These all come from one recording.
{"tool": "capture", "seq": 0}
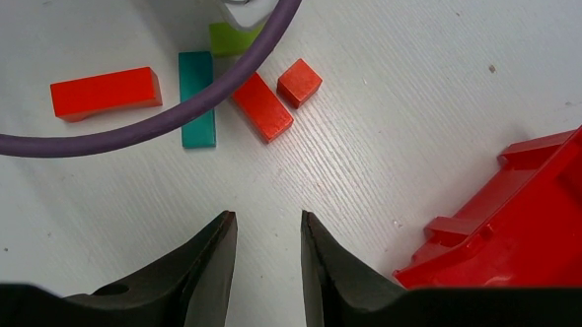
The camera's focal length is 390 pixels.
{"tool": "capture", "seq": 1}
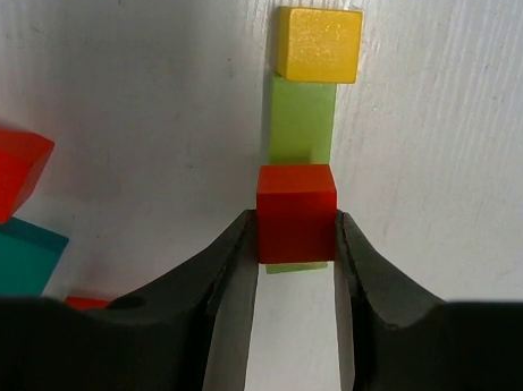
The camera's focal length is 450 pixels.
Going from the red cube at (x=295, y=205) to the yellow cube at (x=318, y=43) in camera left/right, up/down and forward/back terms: 0.7 cm to the right, 5.4 cm up and 0.4 cm forward.
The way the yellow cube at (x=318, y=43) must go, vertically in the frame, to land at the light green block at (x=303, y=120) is down.
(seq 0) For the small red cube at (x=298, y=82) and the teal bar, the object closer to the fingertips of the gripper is the small red cube.
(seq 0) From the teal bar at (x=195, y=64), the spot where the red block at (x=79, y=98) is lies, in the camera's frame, 8.3 cm to the left, 3.1 cm down and 1.8 cm back.
